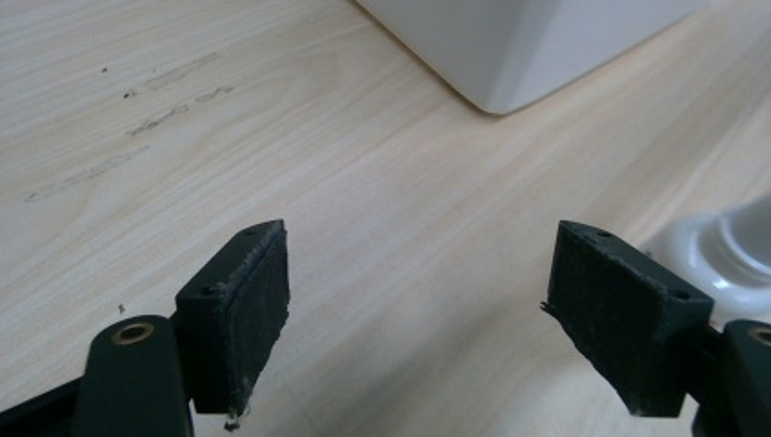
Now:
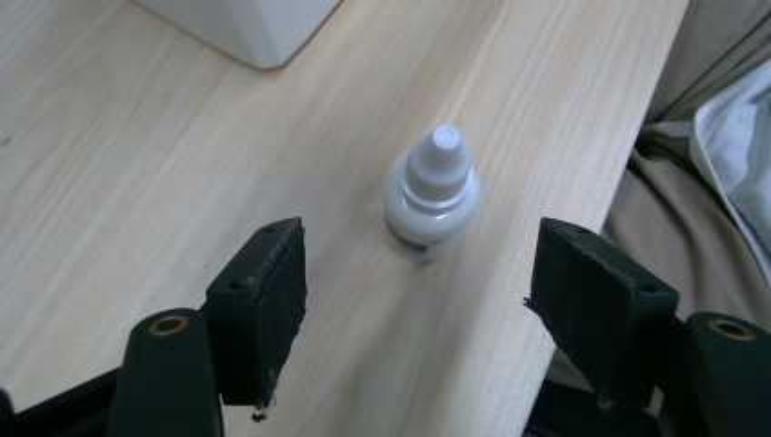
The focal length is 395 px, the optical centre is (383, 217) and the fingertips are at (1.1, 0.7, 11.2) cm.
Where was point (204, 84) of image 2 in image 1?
[421, 106]
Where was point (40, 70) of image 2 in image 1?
[281, 47]
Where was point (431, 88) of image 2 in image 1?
[644, 185]
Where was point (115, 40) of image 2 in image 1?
[352, 48]
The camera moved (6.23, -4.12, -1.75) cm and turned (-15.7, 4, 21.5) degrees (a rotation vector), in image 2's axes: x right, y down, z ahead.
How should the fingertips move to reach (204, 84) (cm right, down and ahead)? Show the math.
In image 1: (421, 106)
Lens distortion: small
Without the rotation = (421, 106) rotated by (15.7, -4, -21.5) degrees = (326, -23)
Shift in x = 326 − 204 = 122 px
Pixels from centre = 326 − 383 = -57 px
Depth = (focal length × move right − pixels from centre × move ahead) ÷ shift = (395 × 6.23 − (-57) × (-1.75)) ÷ 122 = (2460.85 − 99.75) ÷ 122 = 2361.1 ÷ 122 = 19.4 cm
Right of the camera = (x − centre x) × depth ÷ focal length = (204 − 383) × 19.4 ÷ 395 = -8.8 cm
Down from the camera = (y − centre y) × depth ÷ focal length = (84 − 217) × 19.4 ÷ 395 = -6.5 cm
From the fingertips = (right, down, depth) − fingertips = (-8.8, -6.5, 19.4) − (1.1, 0.7, 11.2) = (-9.9, -7.2, 8.2) cm
Would closing now pinch that exact spot? no
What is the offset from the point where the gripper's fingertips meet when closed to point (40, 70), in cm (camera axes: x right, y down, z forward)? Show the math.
In image 1: (281, 47)
Lens distortion: small
Without the rotation = (281, 47) rotated by (15.7, -4, -21.5) degrees = (143, -38)
Shift in y = -38 − 70 = -108 px
Pixels from centre = -38 − 217 = -255 px
Depth = (focal length × move down − pixels from centre × move ahead) ÷ shift = (395 × (-4.12) − (-255) × (-1.75)) ÷ (-108) = (-1627.4 − 446.25) ÷ (-108) = -2073.65 ÷ (-108) = 19.2 cm
Right of the camera ≈ -16.8 cm
Down from the camera ≈ -7.3 cm
From the fingertips = (right, down, depth) − fingertips = (-16.8, -7.3, 19.2) − (1.1, 0.7, 11.2) = (-17.9, -8.0, 8.0) cm
Would closing now pinch that exact spot? no
